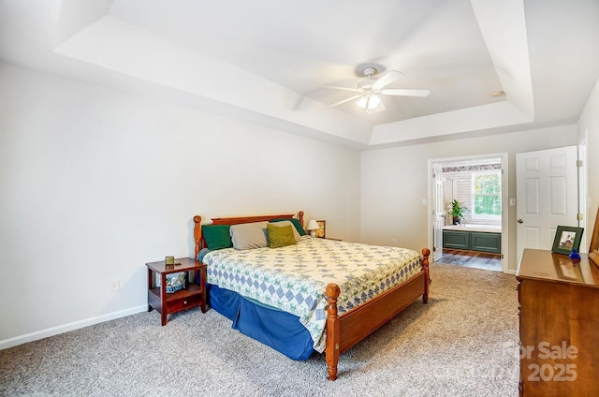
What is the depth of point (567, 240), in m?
2.160
